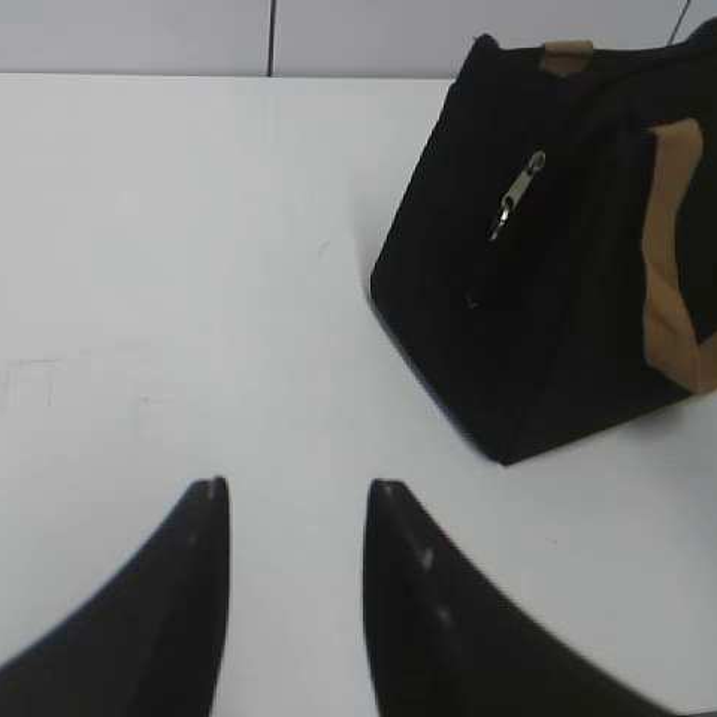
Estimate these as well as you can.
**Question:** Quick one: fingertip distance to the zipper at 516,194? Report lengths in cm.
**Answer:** 26.9 cm from the fingertips.

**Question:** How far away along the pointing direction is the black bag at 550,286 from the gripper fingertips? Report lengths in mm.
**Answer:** Still 236 mm.

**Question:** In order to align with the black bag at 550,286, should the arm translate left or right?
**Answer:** Right.

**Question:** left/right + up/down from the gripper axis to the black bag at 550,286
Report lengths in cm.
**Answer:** Move 12.2 cm to the right and 2.7 cm down.

